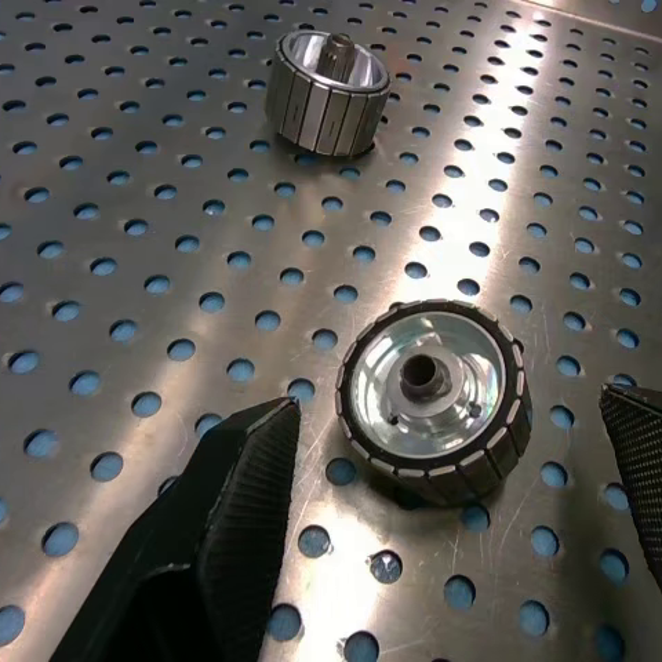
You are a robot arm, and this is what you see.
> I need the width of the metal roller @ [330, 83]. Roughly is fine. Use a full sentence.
The true width of the metal roller @ [330, 83] is 35 mm.
